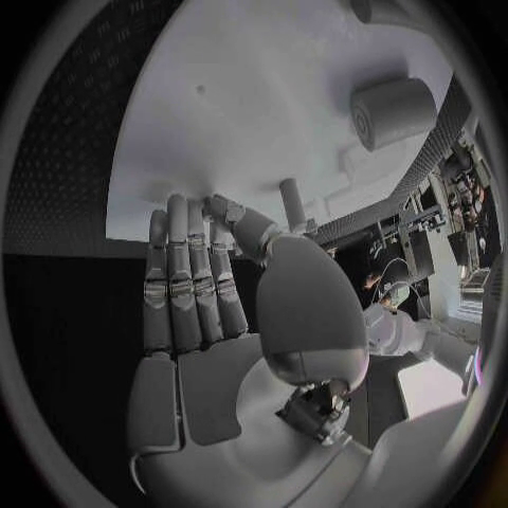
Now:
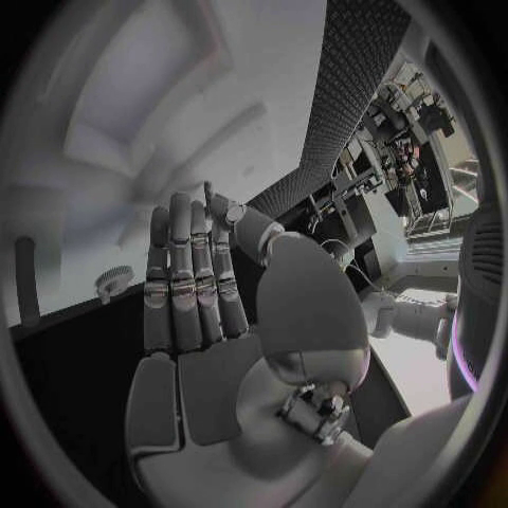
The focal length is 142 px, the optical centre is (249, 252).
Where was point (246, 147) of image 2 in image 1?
[372, 185]
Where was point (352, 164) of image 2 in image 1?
[420, 197]
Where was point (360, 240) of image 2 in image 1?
[418, 277]
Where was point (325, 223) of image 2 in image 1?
[387, 252]
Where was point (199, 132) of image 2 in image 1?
[364, 175]
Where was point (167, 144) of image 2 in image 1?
[354, 175]
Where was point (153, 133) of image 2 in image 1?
[354, 170]
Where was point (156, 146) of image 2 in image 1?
[350, 174]
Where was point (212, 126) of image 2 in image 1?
[369, 174]
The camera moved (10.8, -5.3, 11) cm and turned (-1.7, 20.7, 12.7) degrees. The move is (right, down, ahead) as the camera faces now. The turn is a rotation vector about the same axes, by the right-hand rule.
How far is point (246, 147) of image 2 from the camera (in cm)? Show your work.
Match in image 1: (372, 185)
Lens distortion: too large to triangulate
Depth ≈ 11.7 cm
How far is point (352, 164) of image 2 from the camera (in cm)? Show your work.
Match in image 1: (420, 197)
Lens distortion: too large to triangulate
Depth ≈ 117.3 cm
